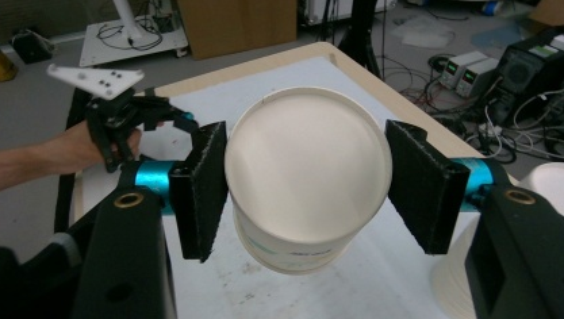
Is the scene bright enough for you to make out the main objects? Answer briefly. Yes, it's lit well enough.
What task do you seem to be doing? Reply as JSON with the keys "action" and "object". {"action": "gripping", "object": "white round container"}
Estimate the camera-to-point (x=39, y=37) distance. about 194.7 cm
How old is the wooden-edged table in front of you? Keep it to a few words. Can't tell from the photo.
